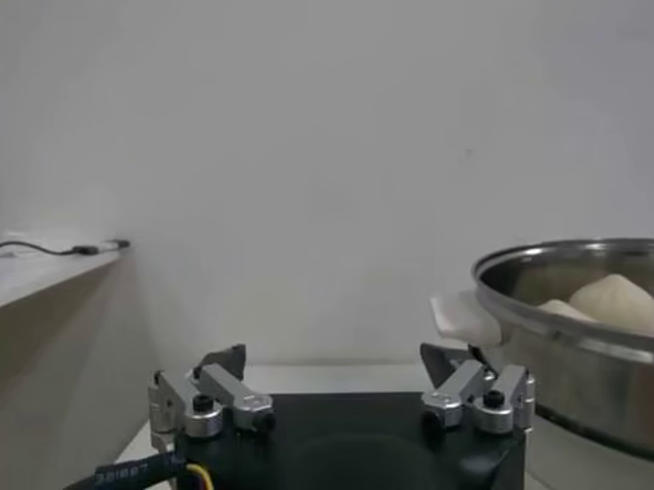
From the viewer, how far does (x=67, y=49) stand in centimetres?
66.6

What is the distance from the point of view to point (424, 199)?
2.174 ft

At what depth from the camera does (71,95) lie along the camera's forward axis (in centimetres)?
67.7

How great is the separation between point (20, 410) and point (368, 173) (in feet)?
2.494

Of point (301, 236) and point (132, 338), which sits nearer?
point (301, 236)

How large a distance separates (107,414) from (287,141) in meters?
0.579

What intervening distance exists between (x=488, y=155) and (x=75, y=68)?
64.7 centimetres

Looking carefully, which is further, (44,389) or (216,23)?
(44,389)

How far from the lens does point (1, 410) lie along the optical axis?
781 mm

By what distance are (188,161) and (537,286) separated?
0.519 meters

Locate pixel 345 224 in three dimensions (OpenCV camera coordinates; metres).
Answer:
(0.028, -0.032, 0.678)

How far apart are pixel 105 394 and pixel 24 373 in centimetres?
15.8

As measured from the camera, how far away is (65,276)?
1.891 feet

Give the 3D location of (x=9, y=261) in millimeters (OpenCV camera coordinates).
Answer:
(-470, 24, 626)

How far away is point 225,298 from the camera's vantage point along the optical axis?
71.3 cm

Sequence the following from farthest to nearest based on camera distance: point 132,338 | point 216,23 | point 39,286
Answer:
point 132,338, point 216,23, point 39,286

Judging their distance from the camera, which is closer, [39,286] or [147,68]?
[39,286]

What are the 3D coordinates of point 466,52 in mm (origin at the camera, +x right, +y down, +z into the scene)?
(197, -271, 623)

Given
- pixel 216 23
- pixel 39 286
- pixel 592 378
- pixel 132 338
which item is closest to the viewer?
pixel 592 378

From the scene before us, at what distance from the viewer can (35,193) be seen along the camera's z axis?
71.0 cm

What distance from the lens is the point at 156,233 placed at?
27.70 inches

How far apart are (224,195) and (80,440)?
533 mm

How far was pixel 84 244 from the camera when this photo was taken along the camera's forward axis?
0.717 metres
